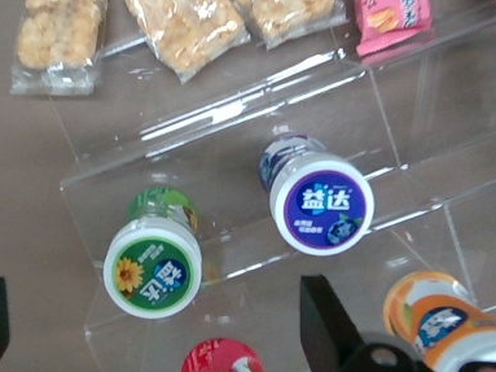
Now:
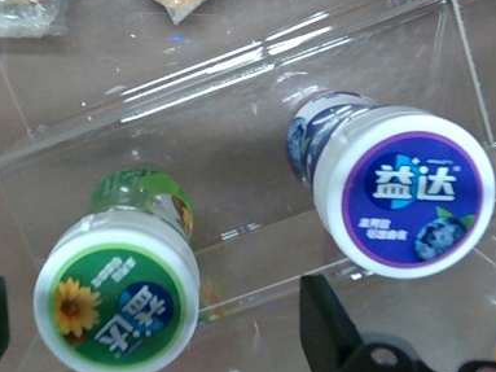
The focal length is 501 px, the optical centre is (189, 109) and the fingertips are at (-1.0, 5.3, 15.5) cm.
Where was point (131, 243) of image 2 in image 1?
[161, 236]
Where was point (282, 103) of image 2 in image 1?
[256, 142]
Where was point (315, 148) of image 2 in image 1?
[273, 176]
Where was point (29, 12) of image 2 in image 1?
[79, 76]
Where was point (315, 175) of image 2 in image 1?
[270, 194]
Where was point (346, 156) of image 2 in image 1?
[285, 184]
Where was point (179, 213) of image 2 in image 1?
[188, 217]
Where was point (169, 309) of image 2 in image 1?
[183, 275]
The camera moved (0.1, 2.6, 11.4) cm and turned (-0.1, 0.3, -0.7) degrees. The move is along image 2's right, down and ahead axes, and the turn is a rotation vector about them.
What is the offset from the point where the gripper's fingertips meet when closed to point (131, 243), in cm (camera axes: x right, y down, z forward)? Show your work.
Same point in image 1: (161, 236)
Lens distortion: small
Corrected for the turn = (161, 236) rotated by (0.1, -0.3, 0.7) degrees = (157, 235)
Disparity in x = 157 − 131 = 26 px
Pixels from centre = 157 − 189 = -32 px
Depth = (focal length × move right − pixels from centre × move ahead) / disparity = (501 × 0.1 − (-32) × 11.4) / 26 = (50.1 − (-364.8)) / 26 = 414.9 / 26 = 16.0 cm
Right of the camera = (x − centre x) × depth / focal length = (131 − 189) × 16.0 / 501 = -1.9 cm
Down from the camera = (y − centre y) × depth / focal length = (243 − 109) × 16.0 / 501 = 4.3 cm
From the fingertips = (right, down, depth) − fingertips = (-1.9, 4.3, 16.0) − (-1.0, 5.3, 15.5) = (-0.9, -1.0, 0.5) cm
Would closing now pinch that exact spot? maybe
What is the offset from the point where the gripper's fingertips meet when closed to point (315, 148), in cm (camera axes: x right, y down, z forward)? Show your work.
Same point in image 1: (273, 176)
Lens distortion: small
Corrected for the turn = (273, 176) rotated by (0.1, -0.3, 0.7) degrees = (269, 176)
Disparity in x = 269 − 315 = -46 px
Pixels from centre = 269 − 189 = 80 px
Depth = (focal length × move right − pixels from centre × move ahead) / disparity = (501 × 0.1 − 80 × 11.4) / (-46) = (50.1 − 912) / (-46) = -861.9 / (-46) = 18.7 cm
Right of the camera = (x − centre x) × depth / focal length = (315 − 189) × 18.7 / 501 = 4.7 cm
Down from the camera = (y − centre y) × depth / focal length = (148 − 109) × 18.7 / 501 = 1.5 cm
From the fingertips = (right, down, depth) − fingertips = (4.7, 1.5, 18.7) − (-1.0, 5.3, 15.5) = (5.7, -3.8, 3.2) cm
Would closing now pinch that exact spot? no
